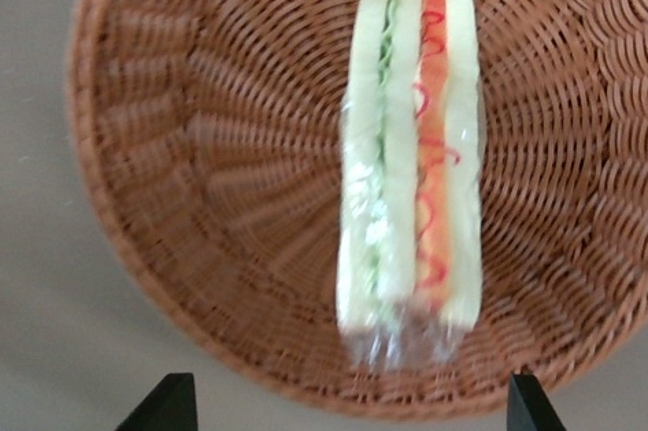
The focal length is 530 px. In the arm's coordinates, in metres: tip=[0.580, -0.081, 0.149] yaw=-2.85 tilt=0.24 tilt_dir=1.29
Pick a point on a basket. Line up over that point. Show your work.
Basket: pixel (200, 151)
Where the gripper would land: (369, 338)
Error right in the picture: about -0.111 m
Error up in the picture: about 0.036 m
Picture right, in the arm's axes = (cos(yaw), sin(yaw)) = (cos(-2.85), sin(-2.85)) = (-0.958, -0.287)
Picture up, in the arm's axes = (-sin(yaw), cos(yaw)) = (0.287, -0.958)
Move = error right * picture right + error up * picture up = -0.111 * (-0.958, -0.287) + 0.036 * (0.287, -0.958) = (0.117, -0.003) m
Target = tip + move = (0.580, -0.081) + (0.117, -0.003) = (0.697, -0.084) m
Length of the move = sqrt(0.117^2 + (-0.003)^2) = 0.117 m
Lined up to begin with (within 0.02 m)? 0.117 >= 0.02, so no
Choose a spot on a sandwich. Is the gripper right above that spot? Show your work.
Sandwich: pixel (413, 151)
Where the gripper would land: (369, 338)
Error right in the picture: about 0.013 m
Error up in the picture: about 0.060 m
Picture right, in the arm's axes = (cos(yaw), sin(yaw)) = (cos(-2.85), sin(-2.85)) = (-0.958, -0.287)
Picture up, in the arm's axes = (-sin(yaw), cos(yaw)) = (0.287, -0.958)
Move = error right * picture right + error up * picture up = 0.013 * (-0.958, -0.287) + 0.060 * (0.287, -0.958) = (0.005, -0.061) m
Target = tip + move = (0.580, -0.081) + (0.005, -0.061) = (0.585, -0.142) m
Length of the move = sqrt(0.005^2 + (-0.061)^2) = 0.061 m
Lined up (within 0.02 m)? 0.061 >= 0.02, so no
